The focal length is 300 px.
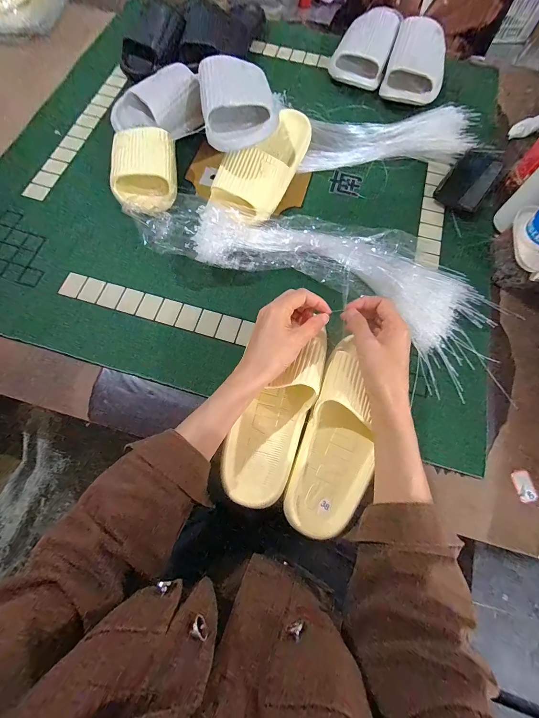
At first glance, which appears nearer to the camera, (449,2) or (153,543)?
(153,543)

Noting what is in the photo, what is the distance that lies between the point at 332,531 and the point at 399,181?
576 mm

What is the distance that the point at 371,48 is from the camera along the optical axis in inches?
23.75

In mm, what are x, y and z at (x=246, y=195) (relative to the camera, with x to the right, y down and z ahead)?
(-37, -261, 473)

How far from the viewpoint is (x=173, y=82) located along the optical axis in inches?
18.93

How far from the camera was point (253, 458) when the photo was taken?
0.357m

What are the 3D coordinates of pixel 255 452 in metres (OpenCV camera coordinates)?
(-0.017, 0.114, 0.359)

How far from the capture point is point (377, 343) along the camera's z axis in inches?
12.47

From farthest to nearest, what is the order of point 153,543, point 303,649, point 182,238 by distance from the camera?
point 182,238, point 153,543, point 303,649

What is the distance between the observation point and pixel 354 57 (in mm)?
612

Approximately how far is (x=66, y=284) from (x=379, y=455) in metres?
0.501

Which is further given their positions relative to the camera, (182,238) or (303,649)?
(182,238)

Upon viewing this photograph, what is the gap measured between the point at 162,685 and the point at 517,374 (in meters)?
0.520

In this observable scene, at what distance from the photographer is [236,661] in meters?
0.234

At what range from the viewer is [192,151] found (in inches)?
21.02

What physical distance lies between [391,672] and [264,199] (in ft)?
1.875

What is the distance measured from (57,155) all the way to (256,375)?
1.993 ft

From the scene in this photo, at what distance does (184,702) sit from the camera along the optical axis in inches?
7.65

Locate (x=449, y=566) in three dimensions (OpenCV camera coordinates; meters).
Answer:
(0.159, 0.183, 0.261)

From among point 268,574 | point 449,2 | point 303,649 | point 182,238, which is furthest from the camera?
point 449,2

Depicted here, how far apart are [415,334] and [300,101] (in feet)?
1.580

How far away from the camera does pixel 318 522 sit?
0.332 meters
